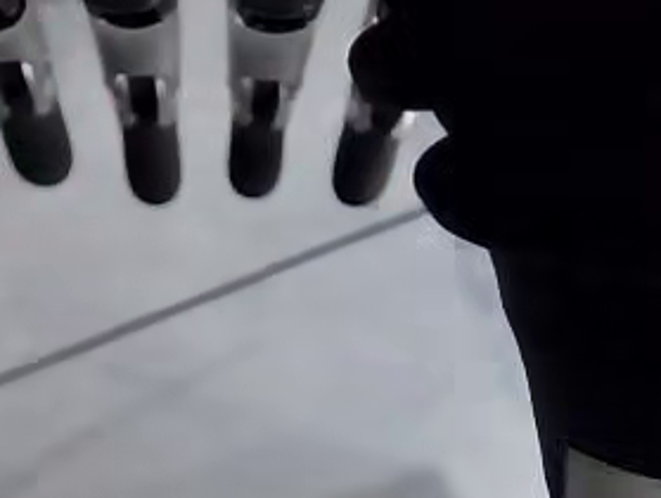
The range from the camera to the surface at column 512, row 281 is 90 millimeters.
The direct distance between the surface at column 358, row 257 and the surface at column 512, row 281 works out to 511 millimeters.
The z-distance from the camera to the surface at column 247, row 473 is 558 millimeters.
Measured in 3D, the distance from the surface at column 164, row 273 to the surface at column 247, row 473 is 185 millimeters.
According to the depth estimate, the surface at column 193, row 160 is 633 millimeters from the camera.
